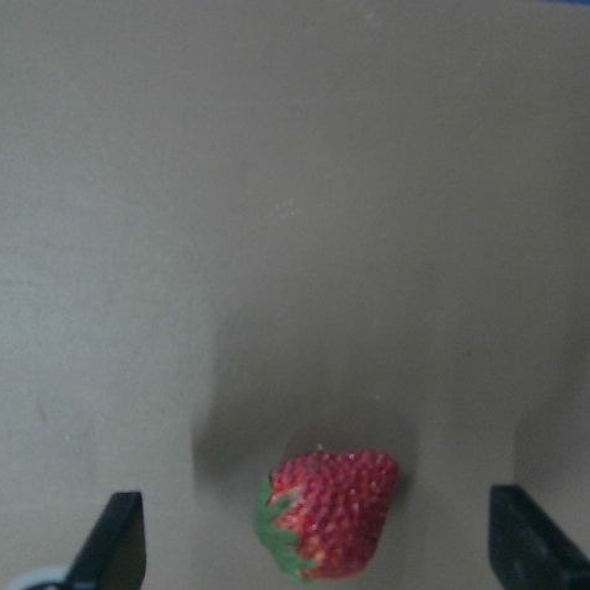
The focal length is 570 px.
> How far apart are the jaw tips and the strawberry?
2.8 centimeters.
